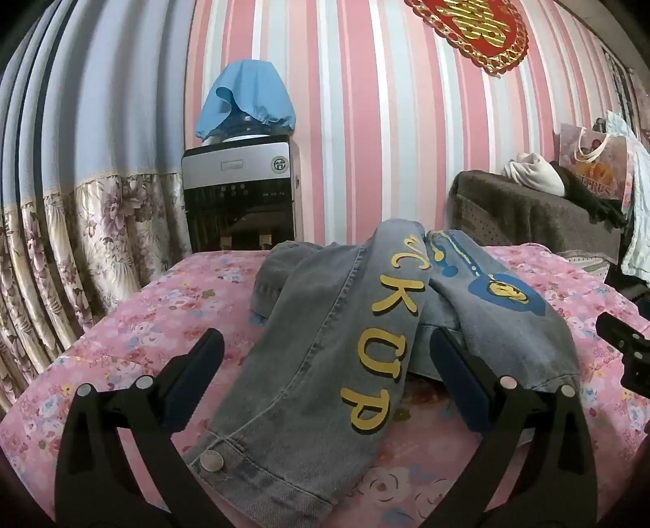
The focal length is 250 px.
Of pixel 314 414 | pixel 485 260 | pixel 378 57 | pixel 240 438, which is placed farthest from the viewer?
pixel 378 57

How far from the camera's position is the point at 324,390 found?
0.605ft

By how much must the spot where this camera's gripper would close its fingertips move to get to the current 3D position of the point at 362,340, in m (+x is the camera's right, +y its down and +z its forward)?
(0.032, 0.032, 0.073)

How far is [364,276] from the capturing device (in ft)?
0.855

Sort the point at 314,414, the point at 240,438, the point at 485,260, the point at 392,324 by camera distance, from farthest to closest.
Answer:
the point at 485,260 → the point at 392,324 → the point at 314,414 → the point at 240,438

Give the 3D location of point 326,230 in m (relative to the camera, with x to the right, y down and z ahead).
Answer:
(0.006, -0.123, 1.039)

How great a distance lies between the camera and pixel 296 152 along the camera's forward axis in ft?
2.677

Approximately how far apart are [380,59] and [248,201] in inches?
31.43

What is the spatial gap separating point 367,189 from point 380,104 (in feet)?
1.181

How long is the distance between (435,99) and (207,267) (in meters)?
1.043

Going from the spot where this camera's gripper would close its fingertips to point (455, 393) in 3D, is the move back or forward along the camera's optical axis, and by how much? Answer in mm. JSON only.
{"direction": "back", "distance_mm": 53}

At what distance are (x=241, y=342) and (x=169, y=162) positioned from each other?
912 mm

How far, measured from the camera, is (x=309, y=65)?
2.601 feet

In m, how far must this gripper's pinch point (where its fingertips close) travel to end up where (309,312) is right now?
0.124

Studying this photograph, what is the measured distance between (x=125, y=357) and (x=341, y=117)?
99.7 centimetres

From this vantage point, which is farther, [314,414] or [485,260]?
[485,260]

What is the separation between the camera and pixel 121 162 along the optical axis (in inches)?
19.66

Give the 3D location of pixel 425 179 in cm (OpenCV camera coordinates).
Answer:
(41.4, -33.7, 94.5)

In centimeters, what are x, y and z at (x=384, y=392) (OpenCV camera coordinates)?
(4.5, 9.9, 16.8)

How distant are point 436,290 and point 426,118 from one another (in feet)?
3.069

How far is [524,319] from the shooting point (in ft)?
0.504

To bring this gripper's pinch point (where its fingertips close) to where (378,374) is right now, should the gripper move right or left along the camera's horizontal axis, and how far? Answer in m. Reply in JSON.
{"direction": "right", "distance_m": 0.042}

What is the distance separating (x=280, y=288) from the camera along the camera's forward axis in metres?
0.292

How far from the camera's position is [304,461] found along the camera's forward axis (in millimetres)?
129

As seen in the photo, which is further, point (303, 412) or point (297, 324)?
point (297, 324)

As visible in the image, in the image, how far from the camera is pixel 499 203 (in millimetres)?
632
